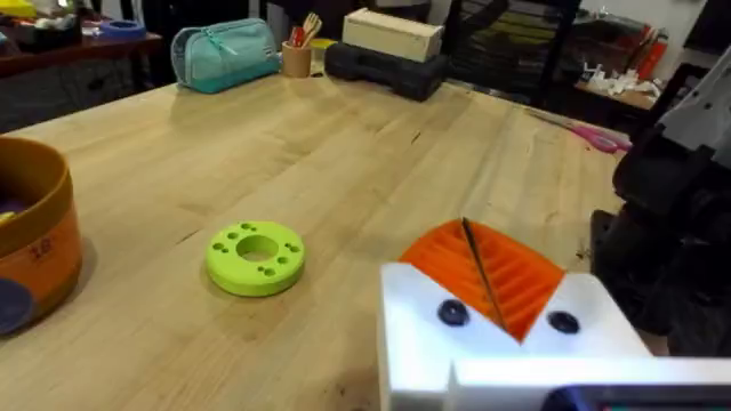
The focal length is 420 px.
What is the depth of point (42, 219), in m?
0.278
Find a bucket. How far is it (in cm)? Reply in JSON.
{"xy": [41, 233], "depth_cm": 28.2}
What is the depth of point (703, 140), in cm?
32.0
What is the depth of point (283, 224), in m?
0.446
